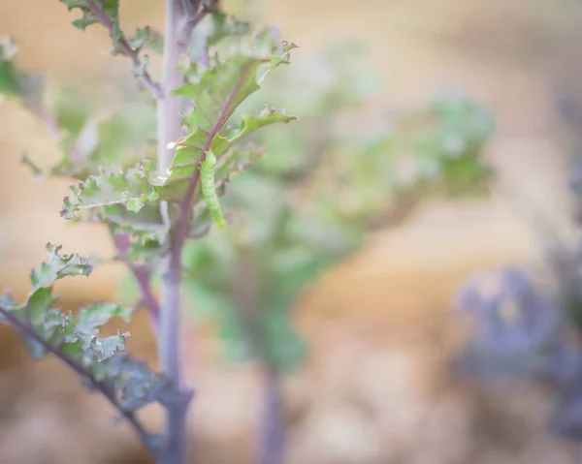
From where the picture was taken, the green leaf at pixel [222, 105] is about 0.33m away.
As the crow flies, the caterpillar body segment at pixel [210, 189] to the purple stem at pixel [140, 280] is 0.11m.
The caterpillar body segment at pixel [210, 189] lies at roughly 0.33m from the camera.
A straight line from pixel [468, 179] to the green leaf at pixel [222, 105] would be 0.30m long.
Of the purple stem at pixel [140, 280] and pixel [468, 179], nearest the camera position is the purple stem at pixel [140, 280].
